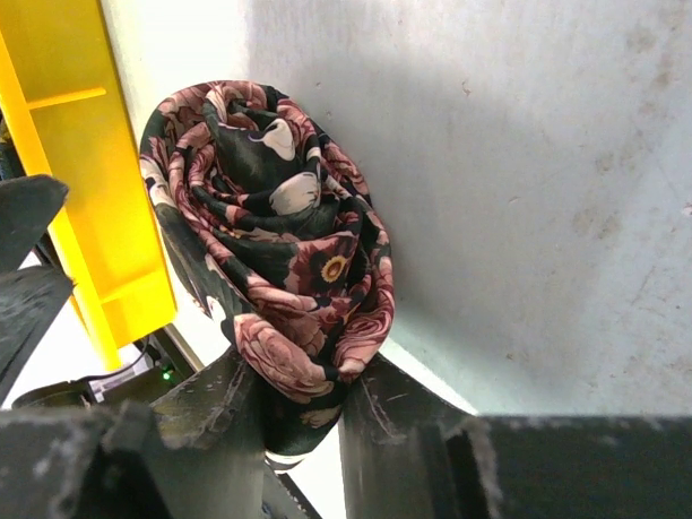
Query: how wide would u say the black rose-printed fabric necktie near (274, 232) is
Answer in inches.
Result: 1.9 inches.
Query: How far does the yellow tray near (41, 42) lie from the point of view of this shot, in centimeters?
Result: 23.6 centimeters.
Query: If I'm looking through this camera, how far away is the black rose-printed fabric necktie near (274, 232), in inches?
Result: 4.3 inches.
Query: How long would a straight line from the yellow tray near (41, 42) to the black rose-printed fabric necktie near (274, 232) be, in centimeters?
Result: 20.3 centimeters.
